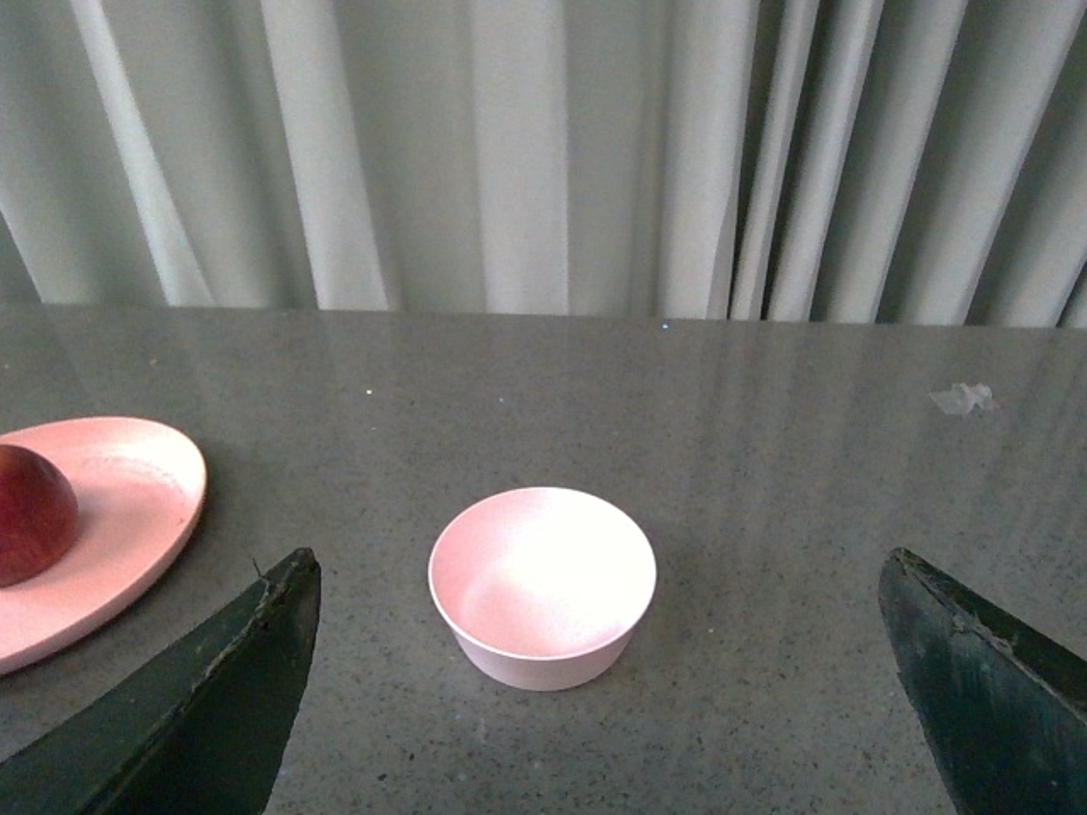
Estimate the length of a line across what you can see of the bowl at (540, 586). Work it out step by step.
True size ≈ 11.8 cm
Edge pixels: (484, 671), (590, 495)
Size in the image = √((590 - 484)² + (671 - 495)²) = 205 px
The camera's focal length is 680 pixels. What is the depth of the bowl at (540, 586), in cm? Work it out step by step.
Distance from the camera = focal length × true size / size in the image = 680 × 11.8 / 205 = 39.1 cm
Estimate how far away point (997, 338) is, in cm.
68.4
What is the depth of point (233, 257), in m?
0.722
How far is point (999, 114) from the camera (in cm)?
57.2
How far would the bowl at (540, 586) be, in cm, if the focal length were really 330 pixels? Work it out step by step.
Distance from the camera = focal length × true size / size in the image = 330 × 11.8 / 205 = 19.0 cm
